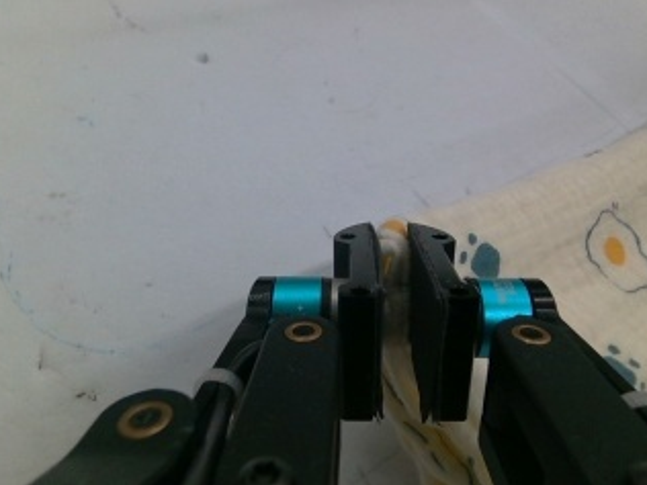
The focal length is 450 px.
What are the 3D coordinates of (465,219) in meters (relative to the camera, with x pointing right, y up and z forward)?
(0.050, 0.008, 0.153)

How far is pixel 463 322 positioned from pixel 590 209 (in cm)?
10.9

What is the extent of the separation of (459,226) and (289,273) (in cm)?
6.0

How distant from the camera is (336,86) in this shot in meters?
0.203

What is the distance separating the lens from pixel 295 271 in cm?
14.5

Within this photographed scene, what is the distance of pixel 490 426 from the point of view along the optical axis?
0.072 metres

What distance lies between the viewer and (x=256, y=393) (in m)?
0.056

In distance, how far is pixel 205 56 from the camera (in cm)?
19.7

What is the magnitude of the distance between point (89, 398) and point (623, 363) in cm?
15.2

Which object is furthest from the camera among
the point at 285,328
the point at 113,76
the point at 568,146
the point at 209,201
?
the point at 568,146

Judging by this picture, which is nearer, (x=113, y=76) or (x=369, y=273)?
(x=369, y=273)

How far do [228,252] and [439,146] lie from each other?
4.15 inches

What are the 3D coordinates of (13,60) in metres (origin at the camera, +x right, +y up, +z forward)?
(-0.118, 0.070, 0.175)

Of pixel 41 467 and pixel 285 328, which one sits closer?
pixel 285 328

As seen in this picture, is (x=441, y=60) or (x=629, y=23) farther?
(x=629, y=23)

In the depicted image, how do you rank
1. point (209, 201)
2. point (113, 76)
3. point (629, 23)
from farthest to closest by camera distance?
point (629, 23) → point (113, 76) → point (209, 201)

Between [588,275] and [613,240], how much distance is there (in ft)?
0.070

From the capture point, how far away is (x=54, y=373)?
11.6 cm

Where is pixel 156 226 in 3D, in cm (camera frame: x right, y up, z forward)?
(-5.3, 0.5, 14.5)

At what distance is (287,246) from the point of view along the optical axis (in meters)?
0.150

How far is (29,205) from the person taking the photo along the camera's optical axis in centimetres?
14.1

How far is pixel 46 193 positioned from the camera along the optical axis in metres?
0.145

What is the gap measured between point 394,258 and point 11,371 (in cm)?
9.9
